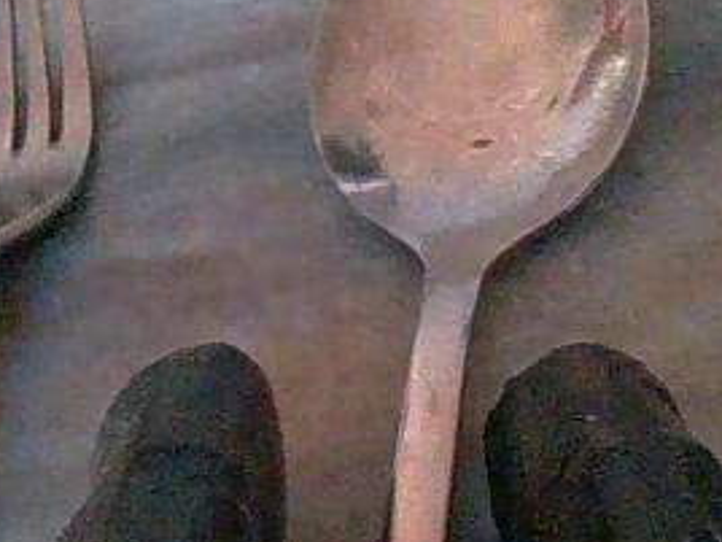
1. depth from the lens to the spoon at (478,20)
13.0 centimetres.
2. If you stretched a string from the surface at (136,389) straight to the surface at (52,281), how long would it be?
3.7 centimetres.
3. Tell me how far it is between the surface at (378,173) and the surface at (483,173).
1.2 centimetres.
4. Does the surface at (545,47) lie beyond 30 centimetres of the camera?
No.
